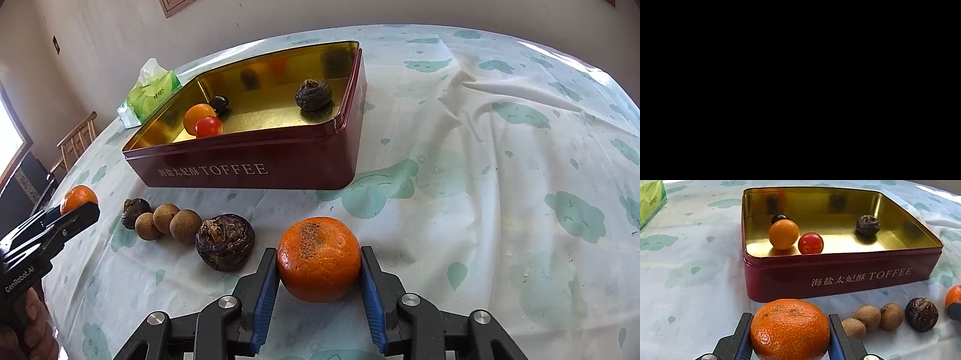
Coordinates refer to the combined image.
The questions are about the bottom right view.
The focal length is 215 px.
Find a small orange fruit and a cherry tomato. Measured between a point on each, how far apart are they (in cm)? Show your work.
Small orange fruit: at (783, 234), depth ≈ 24.9 cm
Cherry tomato: at (811, 242), depth ≈ 24.3 cm
Difference across the image ≈ 3.3 cm
Depth difference = 24.9 - 24.3 = 0.6 cm
Total distance = √(difference across the image² + depth difference²) = √(3.3² + 0.6²) = 3.4 cm
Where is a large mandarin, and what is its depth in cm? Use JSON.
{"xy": [790, 340], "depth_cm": 9.2}
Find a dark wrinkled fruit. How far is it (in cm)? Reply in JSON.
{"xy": [867, 226], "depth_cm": 29.7}
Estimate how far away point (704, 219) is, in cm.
32.1
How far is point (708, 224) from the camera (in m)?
0.31
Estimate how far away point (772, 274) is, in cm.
18.0
